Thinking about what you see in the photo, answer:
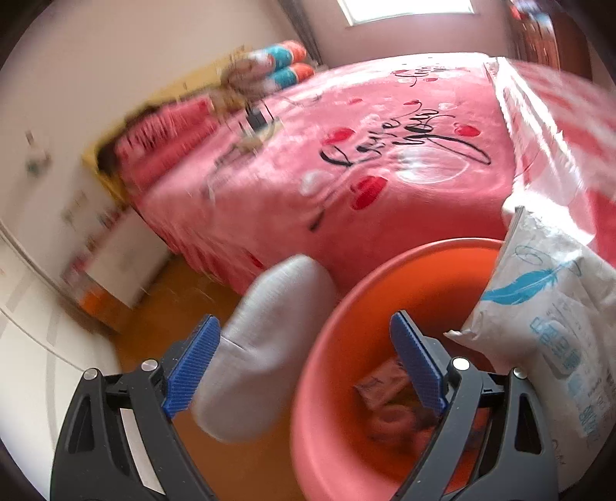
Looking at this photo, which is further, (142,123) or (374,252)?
(142,123)

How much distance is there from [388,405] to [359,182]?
0.263 meters

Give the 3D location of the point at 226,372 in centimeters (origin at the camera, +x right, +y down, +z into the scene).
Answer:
(-7.8, 12.2, 20.8)

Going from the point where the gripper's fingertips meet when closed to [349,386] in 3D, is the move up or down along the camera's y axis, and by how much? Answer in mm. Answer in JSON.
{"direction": "down", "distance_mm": 83}

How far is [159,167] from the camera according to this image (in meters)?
1.047

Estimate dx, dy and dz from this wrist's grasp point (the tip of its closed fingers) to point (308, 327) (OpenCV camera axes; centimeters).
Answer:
(0.5, 5.5, 13.9)

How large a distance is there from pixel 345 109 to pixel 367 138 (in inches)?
10.08

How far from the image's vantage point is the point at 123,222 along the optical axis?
3.580 ft

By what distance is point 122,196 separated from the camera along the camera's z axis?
46.68 inches

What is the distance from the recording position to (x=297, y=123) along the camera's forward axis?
2.123 ft

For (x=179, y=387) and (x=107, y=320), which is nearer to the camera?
(x=179, y=387)

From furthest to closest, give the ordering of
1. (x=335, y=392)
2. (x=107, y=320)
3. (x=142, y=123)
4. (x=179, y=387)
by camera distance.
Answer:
(x=107, y=320) > (x=142, y=123) > (x=335, y=392) > (x=179, y=387)

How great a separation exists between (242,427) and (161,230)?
3.484 feet

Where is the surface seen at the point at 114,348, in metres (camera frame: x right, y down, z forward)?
(-1.258, 0.641, 1.093)

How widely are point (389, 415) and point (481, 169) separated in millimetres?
301

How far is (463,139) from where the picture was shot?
274 millimetres

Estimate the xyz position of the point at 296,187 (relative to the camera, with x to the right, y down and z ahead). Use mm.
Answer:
(-13, -99, 359)

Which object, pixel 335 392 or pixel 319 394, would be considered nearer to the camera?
pixel 319 394

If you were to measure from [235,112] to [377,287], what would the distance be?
1708 millimetres

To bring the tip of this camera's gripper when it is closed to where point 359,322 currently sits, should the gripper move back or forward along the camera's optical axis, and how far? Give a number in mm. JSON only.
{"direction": "forward", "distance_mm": 36}

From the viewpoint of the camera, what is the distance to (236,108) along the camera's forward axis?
55.88 inches

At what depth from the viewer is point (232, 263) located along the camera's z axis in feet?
1.964

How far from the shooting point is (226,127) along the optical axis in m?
1.204

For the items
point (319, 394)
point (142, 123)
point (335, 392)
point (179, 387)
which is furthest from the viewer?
point (142, 123)

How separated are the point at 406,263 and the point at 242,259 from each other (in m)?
0.415

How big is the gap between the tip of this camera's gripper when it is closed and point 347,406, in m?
0.106

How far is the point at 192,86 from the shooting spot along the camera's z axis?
1447 millimetres
